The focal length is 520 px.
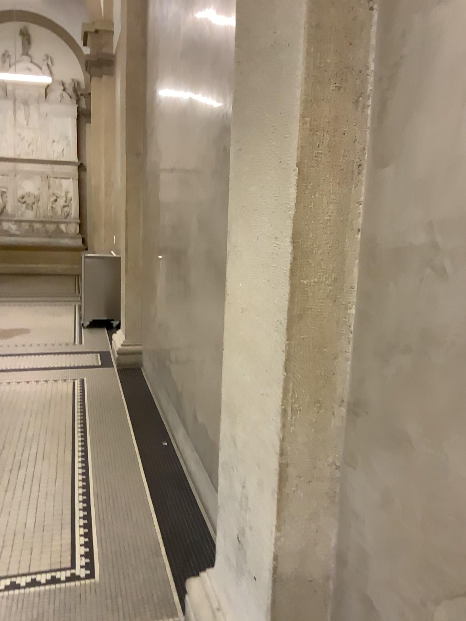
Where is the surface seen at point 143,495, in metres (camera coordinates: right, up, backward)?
(-0.50, -1.03, -2.87)

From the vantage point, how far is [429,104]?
3.21 feet

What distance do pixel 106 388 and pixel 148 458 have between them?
1.49 metres

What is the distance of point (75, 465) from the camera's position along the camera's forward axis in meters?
3.18

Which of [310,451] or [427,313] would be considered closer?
[427,313]

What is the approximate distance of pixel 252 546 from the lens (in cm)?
146

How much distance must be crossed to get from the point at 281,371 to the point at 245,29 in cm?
100

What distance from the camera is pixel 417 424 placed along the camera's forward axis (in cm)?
102

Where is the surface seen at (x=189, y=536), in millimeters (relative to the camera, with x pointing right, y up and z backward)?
(-215, -1096, -2494)

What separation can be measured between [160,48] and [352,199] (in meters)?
3.51

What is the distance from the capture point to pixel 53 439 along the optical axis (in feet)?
11.6

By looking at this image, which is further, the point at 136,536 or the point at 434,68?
the point at 136,536

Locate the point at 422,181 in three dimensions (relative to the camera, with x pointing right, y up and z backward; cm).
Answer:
(36, 25, -100)

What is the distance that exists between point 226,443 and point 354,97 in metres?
1.10

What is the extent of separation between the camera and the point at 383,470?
1138 millimetres

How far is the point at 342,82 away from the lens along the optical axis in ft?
3.81

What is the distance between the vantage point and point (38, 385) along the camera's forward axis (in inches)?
181

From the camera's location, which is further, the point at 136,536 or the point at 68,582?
the point at 136,536

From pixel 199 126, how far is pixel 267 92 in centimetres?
154

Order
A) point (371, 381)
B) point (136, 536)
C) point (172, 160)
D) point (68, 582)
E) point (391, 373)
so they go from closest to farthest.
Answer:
1. point (391, 373)
2. point (371, 381)
3. point (68, 582)
4. point (136, 536)
5. point (172, 160)

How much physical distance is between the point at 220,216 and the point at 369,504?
1.51 m

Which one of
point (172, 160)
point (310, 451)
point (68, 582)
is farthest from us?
point (172, 160)

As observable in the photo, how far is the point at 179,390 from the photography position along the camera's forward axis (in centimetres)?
342
